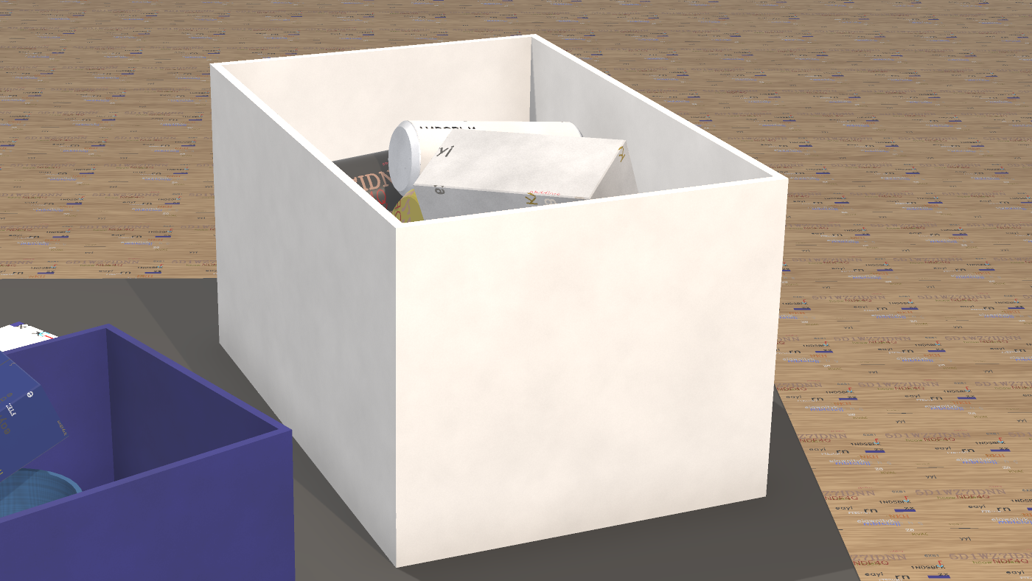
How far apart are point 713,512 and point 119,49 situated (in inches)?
143.86

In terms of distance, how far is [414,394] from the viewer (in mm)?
1238

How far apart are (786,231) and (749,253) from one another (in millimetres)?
2434

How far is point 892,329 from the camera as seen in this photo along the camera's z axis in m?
3.291

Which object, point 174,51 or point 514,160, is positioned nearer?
point 514,160

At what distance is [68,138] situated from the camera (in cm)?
414.3

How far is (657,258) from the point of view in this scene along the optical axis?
1.275m

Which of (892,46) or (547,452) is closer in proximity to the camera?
(547,452)

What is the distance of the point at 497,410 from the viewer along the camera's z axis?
1266 mm

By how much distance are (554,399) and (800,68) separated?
357.1 centimetres

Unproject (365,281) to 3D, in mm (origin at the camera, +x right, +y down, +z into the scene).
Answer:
(-91, -6, 1258)

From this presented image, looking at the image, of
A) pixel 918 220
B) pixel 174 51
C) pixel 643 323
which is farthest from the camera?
pixel 174 51

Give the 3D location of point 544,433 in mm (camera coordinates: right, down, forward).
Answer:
(17, 88, 1286)

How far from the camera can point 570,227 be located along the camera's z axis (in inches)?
48.92

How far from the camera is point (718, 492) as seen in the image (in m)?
1.357

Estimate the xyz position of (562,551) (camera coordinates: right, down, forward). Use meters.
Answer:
(0.029, 0.162, 1.298)

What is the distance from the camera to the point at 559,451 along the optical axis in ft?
4.248

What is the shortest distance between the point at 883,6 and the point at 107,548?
445.5 cm

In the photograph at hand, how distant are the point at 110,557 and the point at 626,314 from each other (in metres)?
0.352

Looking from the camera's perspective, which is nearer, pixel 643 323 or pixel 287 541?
pixel 287 541

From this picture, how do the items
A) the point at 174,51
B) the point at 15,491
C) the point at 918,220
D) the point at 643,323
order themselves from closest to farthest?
the point at 15,491
the point at 643,323
the point at 918,220
the point at 174,51

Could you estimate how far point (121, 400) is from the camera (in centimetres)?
131.4

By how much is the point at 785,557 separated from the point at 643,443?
0.113m
